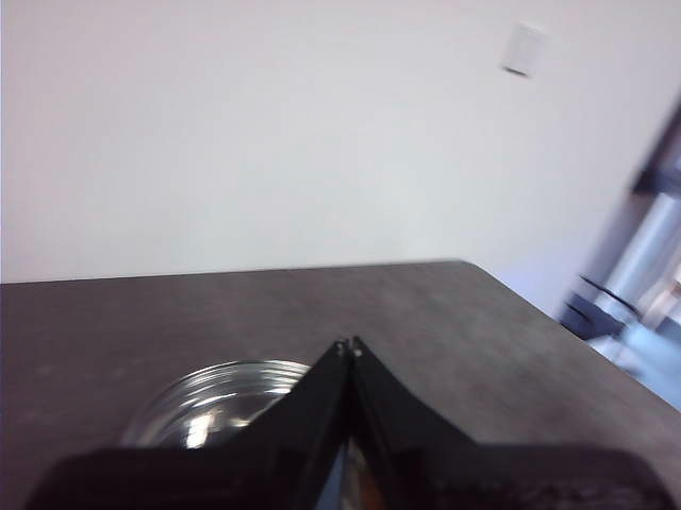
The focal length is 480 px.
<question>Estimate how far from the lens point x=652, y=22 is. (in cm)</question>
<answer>116.3cm</answer>
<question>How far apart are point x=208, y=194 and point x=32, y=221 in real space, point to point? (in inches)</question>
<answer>9.8in</answer>
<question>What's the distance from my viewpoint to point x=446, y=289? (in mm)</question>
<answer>1060mm</answer>
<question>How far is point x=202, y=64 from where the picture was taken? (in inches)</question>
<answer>27.2in</answer>
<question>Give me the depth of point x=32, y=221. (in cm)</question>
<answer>68.5cm</answer>
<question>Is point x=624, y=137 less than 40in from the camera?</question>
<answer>no</answer>
